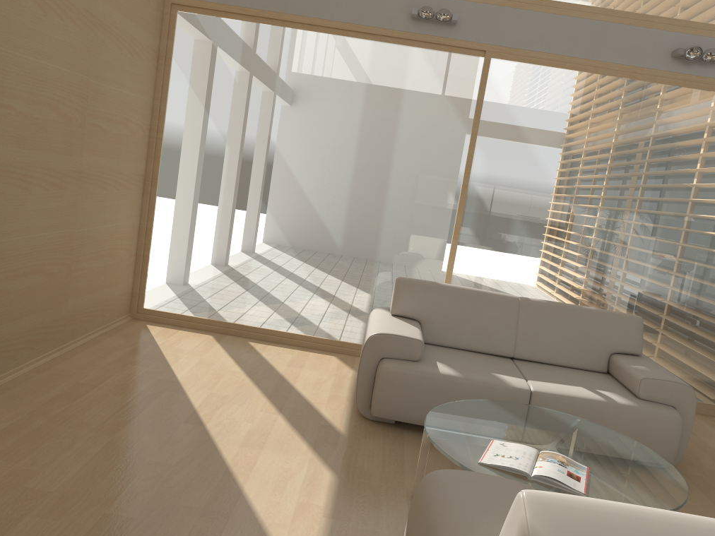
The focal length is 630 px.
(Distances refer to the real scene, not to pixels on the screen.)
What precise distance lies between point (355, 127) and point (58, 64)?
89.5 inches

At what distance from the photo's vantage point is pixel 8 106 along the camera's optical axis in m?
3.30

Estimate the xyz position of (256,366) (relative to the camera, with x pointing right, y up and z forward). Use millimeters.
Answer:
(-753, -734, 4653)

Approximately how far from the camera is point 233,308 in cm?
540

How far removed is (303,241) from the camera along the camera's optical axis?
5292mm

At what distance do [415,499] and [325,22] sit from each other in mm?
4067

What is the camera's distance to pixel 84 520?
2.45m

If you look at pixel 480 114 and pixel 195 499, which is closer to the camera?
pixel 195 499

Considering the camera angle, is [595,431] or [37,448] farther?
[595,431]

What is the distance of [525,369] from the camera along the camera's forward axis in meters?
4.13

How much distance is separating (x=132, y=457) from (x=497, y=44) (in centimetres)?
399

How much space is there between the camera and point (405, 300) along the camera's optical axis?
440cm

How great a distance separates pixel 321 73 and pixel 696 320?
12.1ft

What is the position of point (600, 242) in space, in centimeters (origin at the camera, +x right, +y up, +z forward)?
(199, 21, 514)

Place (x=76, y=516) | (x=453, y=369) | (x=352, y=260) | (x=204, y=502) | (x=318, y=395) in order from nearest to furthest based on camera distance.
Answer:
(x=76, y=516) < (x=204, y=502) < (x=453, y=369) < (x=318, y=395) < (x=352, y=260)

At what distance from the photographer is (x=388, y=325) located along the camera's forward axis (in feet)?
13.4

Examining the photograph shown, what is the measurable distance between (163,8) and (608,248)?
13.5 feet

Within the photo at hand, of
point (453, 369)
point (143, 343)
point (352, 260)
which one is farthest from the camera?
point (352, 260)

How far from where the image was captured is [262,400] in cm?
400

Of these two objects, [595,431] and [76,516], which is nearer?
[76,516]

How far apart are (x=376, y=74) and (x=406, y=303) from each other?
6.42 feet

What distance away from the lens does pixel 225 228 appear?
209 inches

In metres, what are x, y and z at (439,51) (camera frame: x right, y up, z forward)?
(0.66, 1.75, 5.04)
